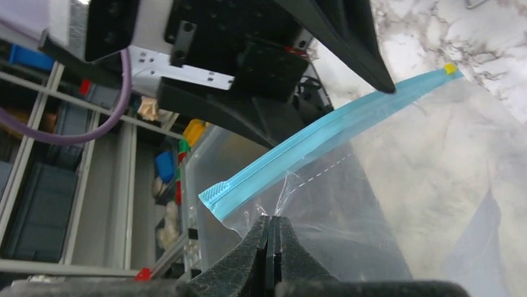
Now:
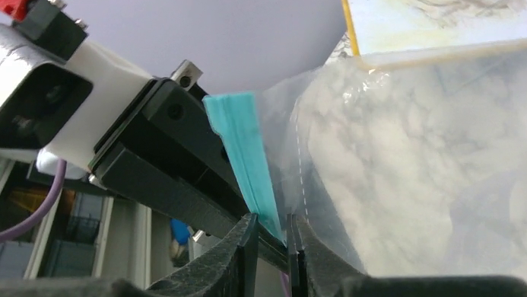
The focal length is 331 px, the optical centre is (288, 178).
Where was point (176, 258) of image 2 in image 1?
[158, 195]
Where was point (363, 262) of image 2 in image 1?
[365, 170]
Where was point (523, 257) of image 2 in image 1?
[524, 154]
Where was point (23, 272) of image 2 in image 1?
[2, 190]
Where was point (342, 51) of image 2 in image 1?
out of view
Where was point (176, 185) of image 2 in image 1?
moved
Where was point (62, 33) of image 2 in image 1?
moved
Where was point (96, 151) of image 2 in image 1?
moved
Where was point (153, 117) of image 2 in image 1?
moved
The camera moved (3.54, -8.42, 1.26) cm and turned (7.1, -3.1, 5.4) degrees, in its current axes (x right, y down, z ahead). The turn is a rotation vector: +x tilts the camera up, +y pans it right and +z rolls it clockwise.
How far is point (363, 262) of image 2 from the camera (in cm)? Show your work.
Same point in image 1: (365, 170)
Lens distortion: small
Without the rotation = (365, 170) rotated by (-7.1, 3.1, -5.4) degrees = (385, 203)
Shift in y = 203 − 262 = -59 px
Pixels from centre = 203 − 178 = 25 px
Depth = (focal length × move down − pixels from centre × move ahead) ÷ shift = (331 × (-8.42) − 25 × 1.26) ÷ (-59) = (-2787.02 − 31.5) ÷ (-59) = -2818.52 ÷ (-59) = 47.8 cm
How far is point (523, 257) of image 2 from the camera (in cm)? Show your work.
Same point in image 1: (524, 154)
Lens distortion: small
Without the rotation = (524, 154) rotated by (-7.1, 3.1, -5.4) degrees = (549, 171)
Shift in y = 171 − 257 = -86 px
Pixels from centre = 171 − 178 = -7 px
Depth = (focal length × move down − pixels from centre × move ahead) ÷ shift = (331 × (-8.42) − (-7) × 1.26) ÷ (-86) = (-2787.02 − (-8.82)) ÷ (-86) = -2778.2 ÷ (-86) = 32.3 cm
